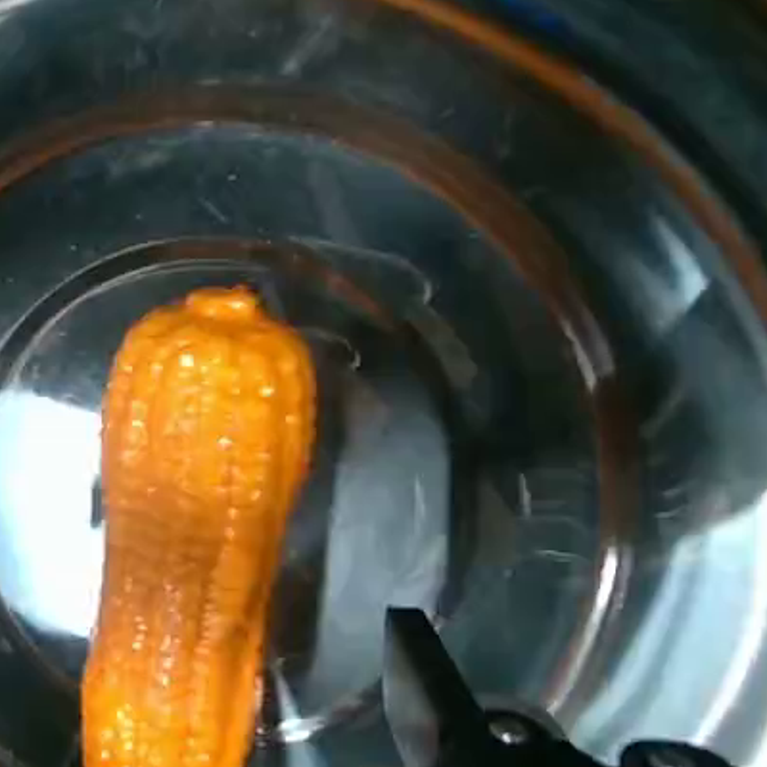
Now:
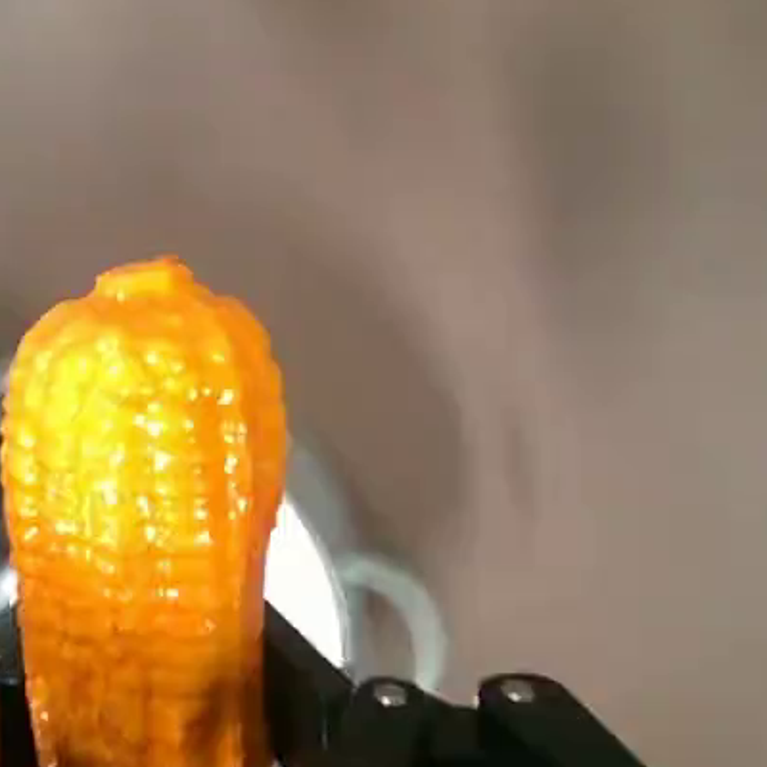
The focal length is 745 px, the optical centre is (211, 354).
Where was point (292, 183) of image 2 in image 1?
out of view
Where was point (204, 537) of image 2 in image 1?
moved
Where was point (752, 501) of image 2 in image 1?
out of view
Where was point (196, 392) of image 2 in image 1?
moved
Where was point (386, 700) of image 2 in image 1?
on the gripper
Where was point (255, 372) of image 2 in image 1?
moved
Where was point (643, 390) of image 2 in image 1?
out of view
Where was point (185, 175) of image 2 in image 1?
out of view
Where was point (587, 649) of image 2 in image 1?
out of view
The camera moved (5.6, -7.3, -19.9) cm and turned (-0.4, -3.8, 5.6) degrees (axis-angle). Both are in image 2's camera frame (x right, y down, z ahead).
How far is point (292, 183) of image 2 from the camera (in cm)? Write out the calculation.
In image 1: out of view, so can't triangulate
Estimated depth ≈ 40.9 cm
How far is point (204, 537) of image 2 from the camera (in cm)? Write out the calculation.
In image 1: it moved, so can't triangulate
Estimated depth ≈ 9.9 cm
